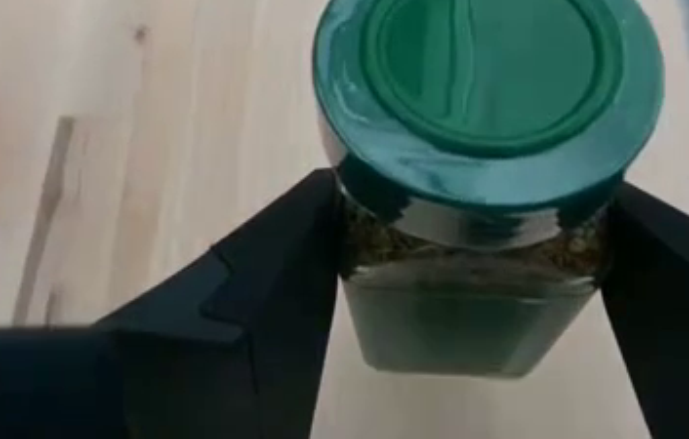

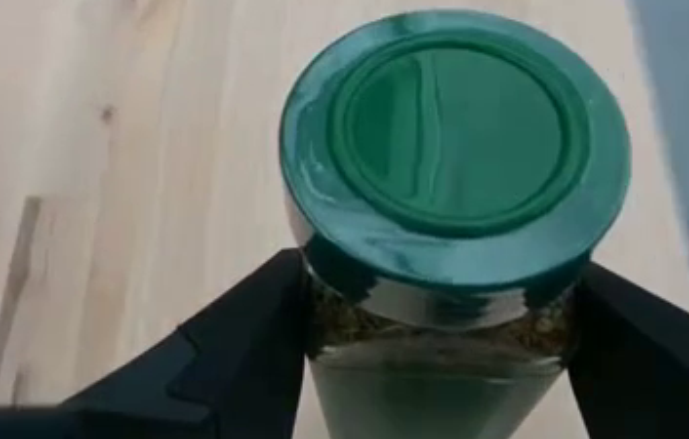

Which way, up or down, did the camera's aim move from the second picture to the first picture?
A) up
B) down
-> B) down
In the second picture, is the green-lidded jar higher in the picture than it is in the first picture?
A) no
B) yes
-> A) no
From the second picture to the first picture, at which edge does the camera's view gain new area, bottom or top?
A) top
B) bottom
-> B) bottom
